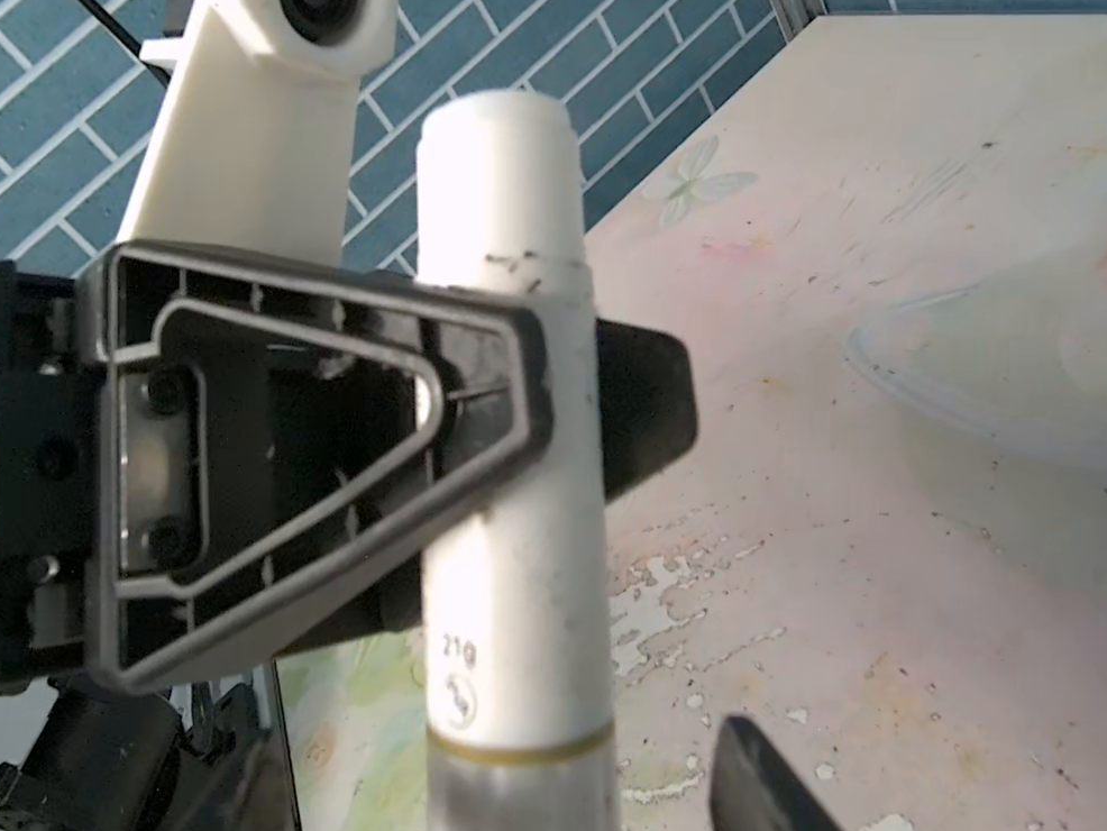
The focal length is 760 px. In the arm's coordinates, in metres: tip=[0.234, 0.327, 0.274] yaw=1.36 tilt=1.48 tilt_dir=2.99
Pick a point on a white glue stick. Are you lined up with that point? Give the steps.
White glue stick: at (525, 576)
Where the gripper would land if lowered straight down: (480, 761)
Offset right in the image ≈ 0.016 m
Offset up in the image ≈ 0.010 m
Image right, in the arm's axes = (cos(yaw), sin(yaw)) = (cos(1.36), sin(1.36)) = (0.209, 0.978)
Image up, in the arm's axes = (-sin(yaw), cos(yaw)) = (-0.978, 0.209)
Move = offset right * image right + offset up * image up = 0.016 * (0.209, 0.978) + 0.010 * (-0.978, 0.209) = (-0.006, 0.018) m
New position = tip + move = (0.234, 0.327) + (-0.006, 0.018) = (0.228, 0.345) m
Length of the move = sqrt((-0.006)^2 + 0.018^2) = 0.019 m
Lined up (within 0.02 m)? 0.019 < 0.02, so yes
